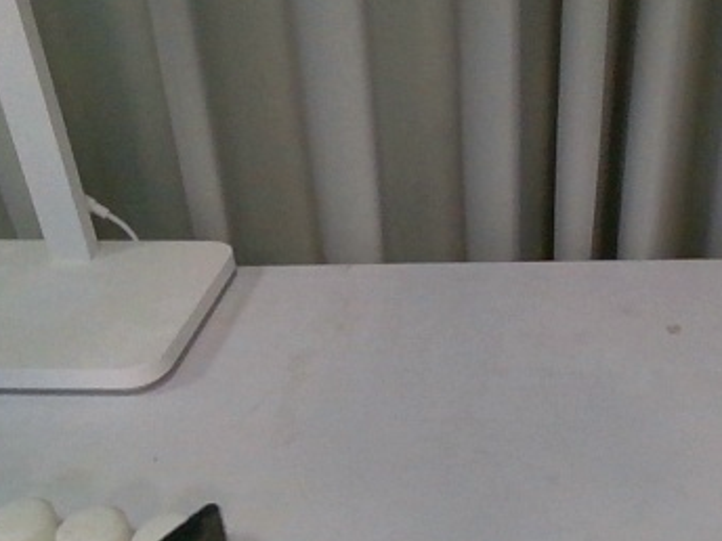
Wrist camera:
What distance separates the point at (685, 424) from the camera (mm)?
Approximately 387 millimeters.
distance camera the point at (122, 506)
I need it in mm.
Approximately 375 millimeters.
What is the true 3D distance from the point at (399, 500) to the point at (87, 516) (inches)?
Approximately 4.9 inches.
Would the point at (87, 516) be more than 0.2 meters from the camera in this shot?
Yes.
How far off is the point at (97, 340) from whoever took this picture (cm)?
Approximately 47.3 centimeters.
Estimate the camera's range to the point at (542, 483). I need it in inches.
Approximately 14.2 inches.
